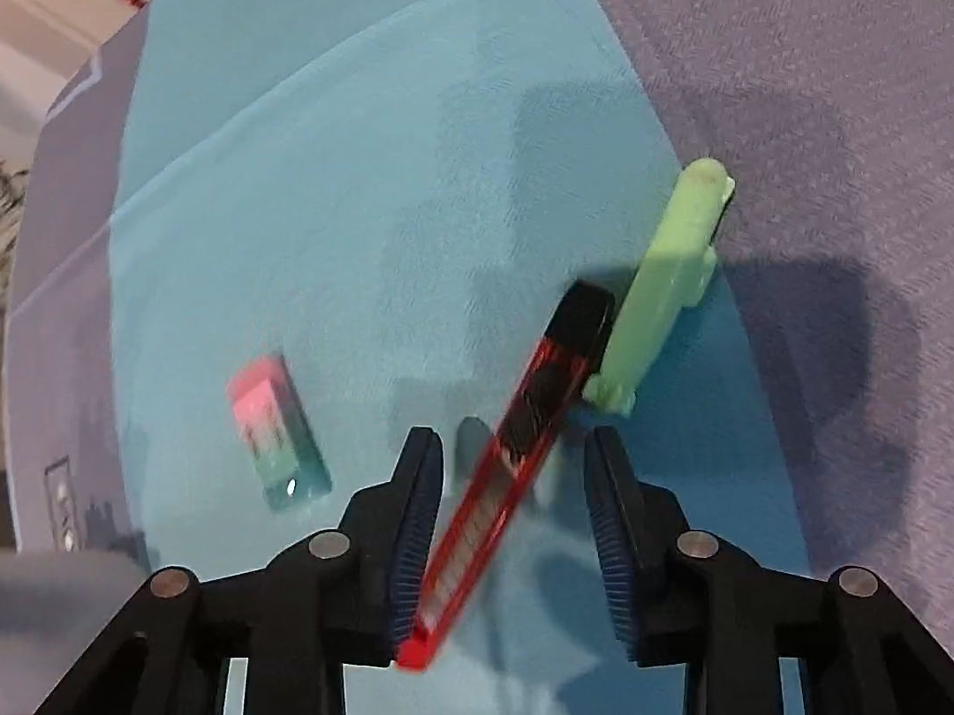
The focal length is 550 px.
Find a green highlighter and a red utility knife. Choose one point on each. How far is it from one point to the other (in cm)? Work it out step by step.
Green highlighter: at (662, 282), depth ≈ 12.6 cm
Red utility knife: at (512, 468), depth ≈ 13.2 cm
Offset across the image ≈ 5.8 cm
Depth offset = 13.2 - 12.6 = 0.6 cm
Straight-line distance = √(offset across the image² + depth offset²) = √(5.8² + 0.6²) = 5.8 cm
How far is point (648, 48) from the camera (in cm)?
15.0
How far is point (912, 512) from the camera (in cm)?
10.2
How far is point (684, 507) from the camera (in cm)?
12.3
